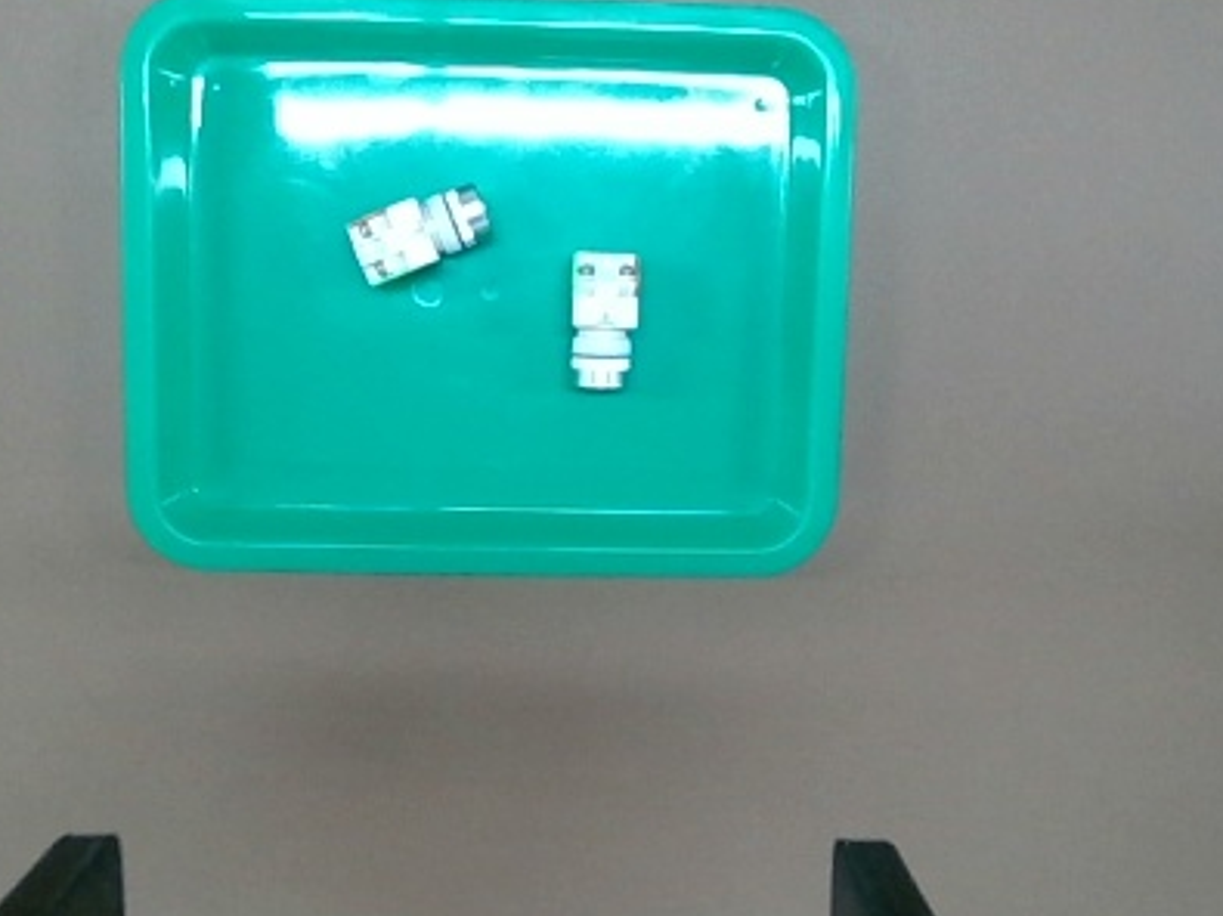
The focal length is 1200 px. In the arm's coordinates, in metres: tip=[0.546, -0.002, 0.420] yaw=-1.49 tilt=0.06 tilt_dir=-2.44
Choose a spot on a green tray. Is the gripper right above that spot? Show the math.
Green tray: pixel (323, 416)
Where the gripper would land: (507, 423)
Offset right in the image ≈ -0.089 m
Offset up in the image ≈ 0.005 m
Image right, in the arm's axes = (cos(yaw), sin(yaw)) = (cos(-1.49), sin(-1.49)) = (0.081, -0.997)
Image up, in the arm's axes = (-sin(yaw), cos(yaw)) = (0.997, 0.081)
Move = offset right × image right + offset up × image up = -0.089 × (0.081, -0.997) + 0.005 × (0.997, 0.081) = (-0.002, 0.089) m
Goal = tip + move = (0.546, -0.002) + (-0.002, 0.089) = (0.544, 0.087) m
Length of the move = √((-0.002)² + 0.089²) = 0.089 m
Lined up (within 0.02 m)? 0.089 ≥ 0.02, so no
